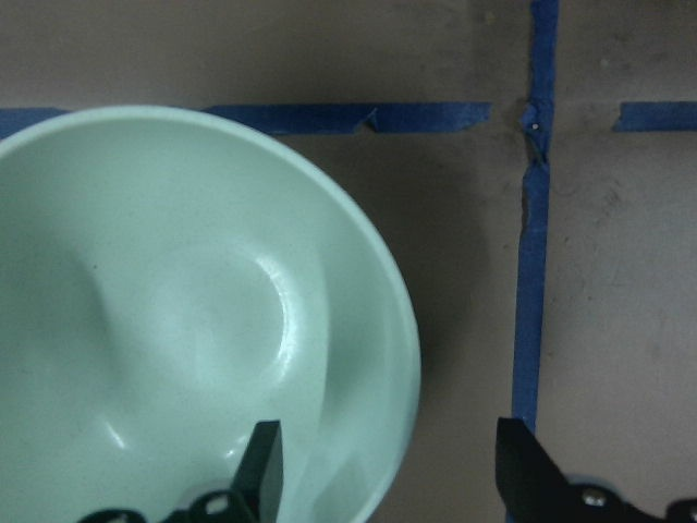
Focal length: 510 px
The camera sees the spot at pixel (557, 146) at a depth of 176 mm.
The camera sees the spot at pixel (335, 125) at a depth of 173 mm.
The camera sees the spot at pixel (111, 491) at a depth of 162 mm.
The camera sees the spot at pixel (340, 182) at a depth of 176 mm.
